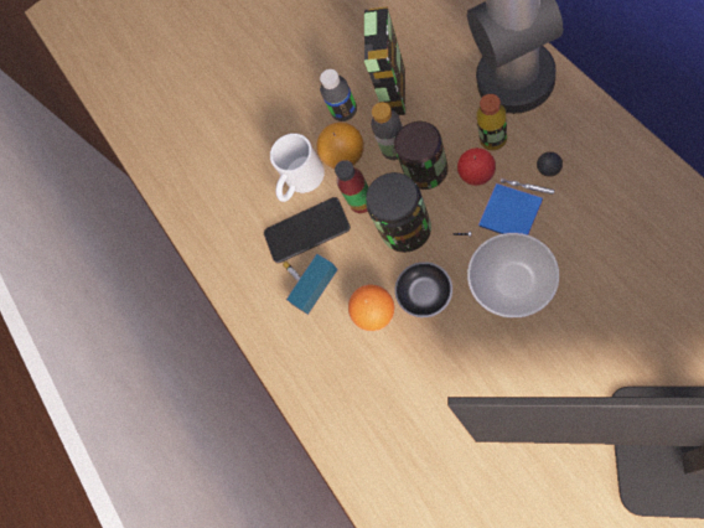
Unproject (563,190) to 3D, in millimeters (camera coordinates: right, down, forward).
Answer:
(333, -117, 1180)

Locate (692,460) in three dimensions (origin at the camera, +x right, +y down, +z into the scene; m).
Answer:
(0.425, 0.245, 0.961)

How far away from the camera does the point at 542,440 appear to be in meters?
0.917

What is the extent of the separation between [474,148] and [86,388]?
0.687 m

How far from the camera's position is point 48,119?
176.7 centimetres

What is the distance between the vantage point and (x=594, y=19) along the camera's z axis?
1.404m

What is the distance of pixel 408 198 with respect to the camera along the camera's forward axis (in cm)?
107.7

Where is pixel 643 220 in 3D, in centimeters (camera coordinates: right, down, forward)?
(44.1, -6.7, 113.8)

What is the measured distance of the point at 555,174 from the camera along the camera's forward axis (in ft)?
3.835

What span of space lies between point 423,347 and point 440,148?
1.013 feet

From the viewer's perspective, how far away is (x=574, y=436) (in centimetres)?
85.9

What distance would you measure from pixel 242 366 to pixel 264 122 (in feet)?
2.454

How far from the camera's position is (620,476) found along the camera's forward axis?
3.382ft

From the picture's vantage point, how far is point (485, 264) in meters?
1.157

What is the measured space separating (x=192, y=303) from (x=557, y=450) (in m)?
1.048

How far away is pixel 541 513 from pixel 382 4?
91.2 cm

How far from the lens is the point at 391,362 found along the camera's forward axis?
1.155m
